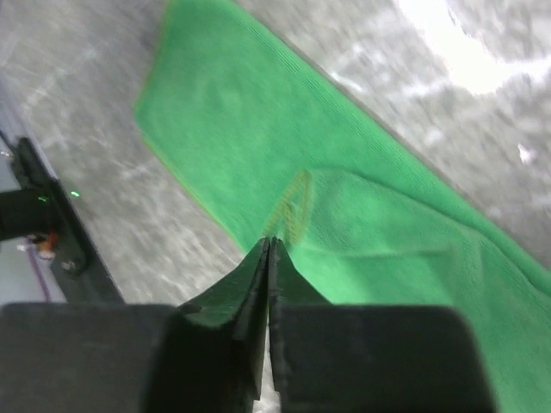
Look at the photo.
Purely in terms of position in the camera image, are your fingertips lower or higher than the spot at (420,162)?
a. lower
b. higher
a
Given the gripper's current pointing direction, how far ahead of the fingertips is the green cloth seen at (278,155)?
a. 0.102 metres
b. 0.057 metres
a
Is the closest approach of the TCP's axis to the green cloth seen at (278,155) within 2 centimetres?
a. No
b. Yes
a
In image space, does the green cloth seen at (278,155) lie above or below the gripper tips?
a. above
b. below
a
